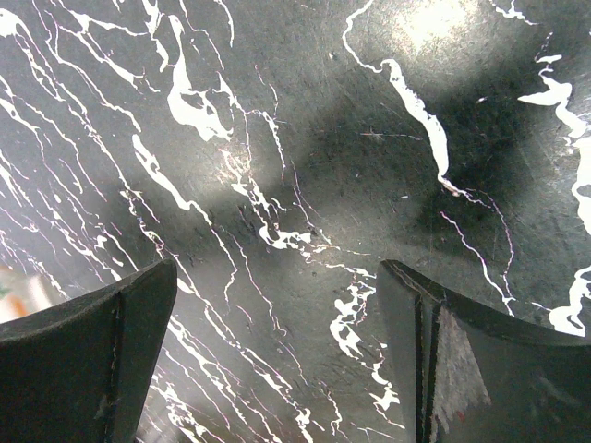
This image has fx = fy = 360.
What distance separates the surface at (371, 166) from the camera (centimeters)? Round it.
15 cm.

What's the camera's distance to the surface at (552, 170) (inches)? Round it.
5 in.

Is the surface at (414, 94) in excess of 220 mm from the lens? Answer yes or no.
No.

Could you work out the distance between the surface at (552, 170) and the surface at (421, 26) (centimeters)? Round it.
7 cm.

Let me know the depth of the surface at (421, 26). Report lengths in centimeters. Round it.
12 cm.

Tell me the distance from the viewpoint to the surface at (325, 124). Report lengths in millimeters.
152 mm.

